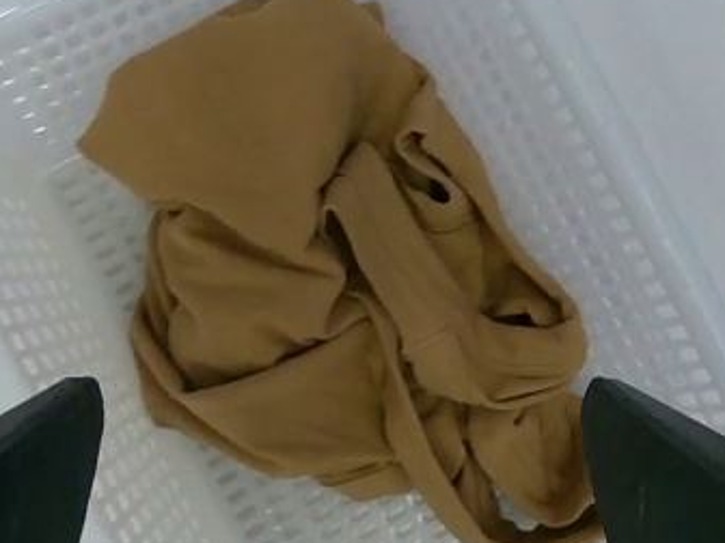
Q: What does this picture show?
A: A crumpled mustard-brown piece of fabric lies in a white perforated plastic basket, with dark gripper fingers at the left and right edges.
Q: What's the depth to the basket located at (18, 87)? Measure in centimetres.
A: About 34.0 cm.
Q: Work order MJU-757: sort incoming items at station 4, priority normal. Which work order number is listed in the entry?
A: MJU-757
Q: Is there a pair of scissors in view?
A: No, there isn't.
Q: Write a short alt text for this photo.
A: A rumpled tan-brown garment or cloth in a white plastic basket, seen from above between two dark gripper fingers.
